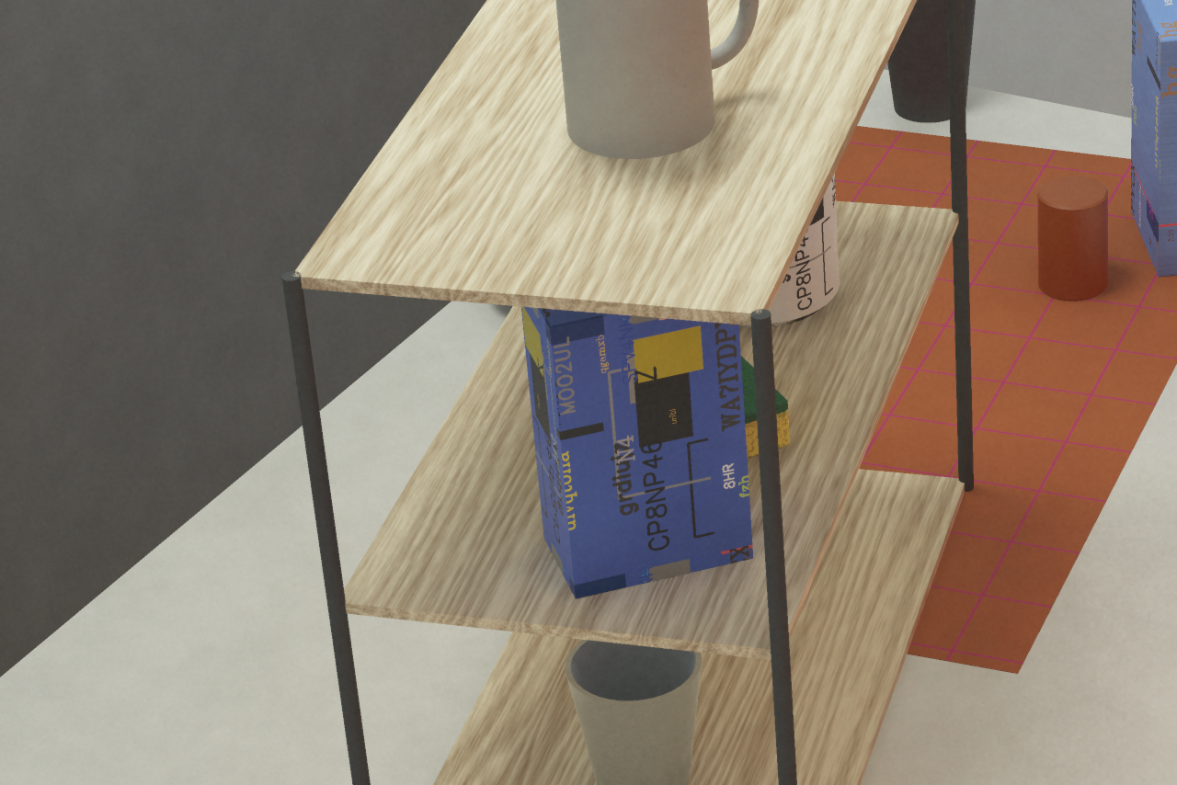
**From this vantage point, how far off is the cup @ column 635, row 711, in m?**
1.86

**I want to know how far the spot at column 1137, row 153 is from the camera. Use m.**
2.39

**Estimate the camera's range to the box @ column 637, row 446. Use m.**
1.71

